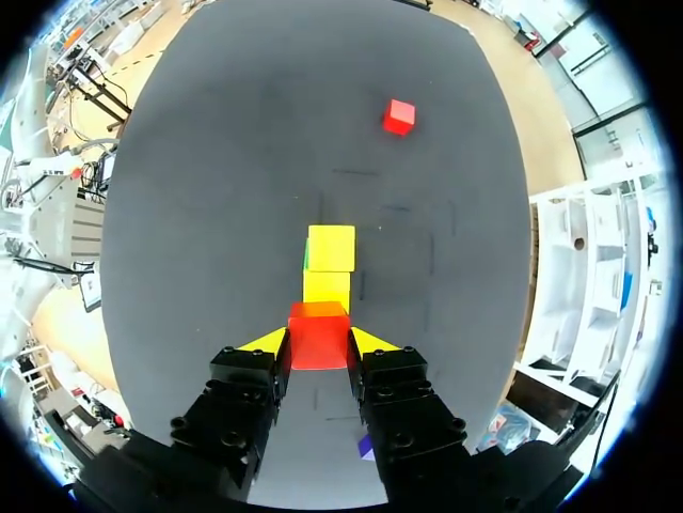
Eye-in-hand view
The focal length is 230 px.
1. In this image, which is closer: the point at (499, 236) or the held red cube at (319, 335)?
The held red cube at (319, 335) is closest.
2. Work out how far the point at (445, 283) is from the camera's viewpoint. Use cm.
Depth: 24.1 cm.
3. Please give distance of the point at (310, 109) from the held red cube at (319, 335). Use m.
They're about 0.249 m apart.
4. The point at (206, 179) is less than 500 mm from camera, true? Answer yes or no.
yes
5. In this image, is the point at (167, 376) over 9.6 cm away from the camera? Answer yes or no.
yes
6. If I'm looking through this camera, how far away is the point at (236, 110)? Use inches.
The depth is 9.1 in.
